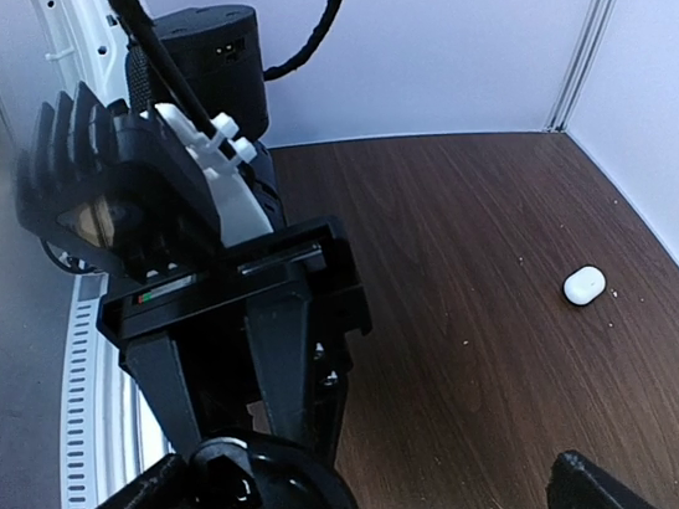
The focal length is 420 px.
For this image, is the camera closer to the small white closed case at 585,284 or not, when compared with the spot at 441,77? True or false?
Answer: true
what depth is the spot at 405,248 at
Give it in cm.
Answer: Looks like 49.7 cm.
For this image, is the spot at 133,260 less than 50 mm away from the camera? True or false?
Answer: false
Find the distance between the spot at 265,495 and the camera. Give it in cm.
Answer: About 8.2 cm.
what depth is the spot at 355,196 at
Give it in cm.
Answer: Close to 55.3 cm.
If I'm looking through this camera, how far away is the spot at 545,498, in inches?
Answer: It's roughly 12.1 in from the lens.
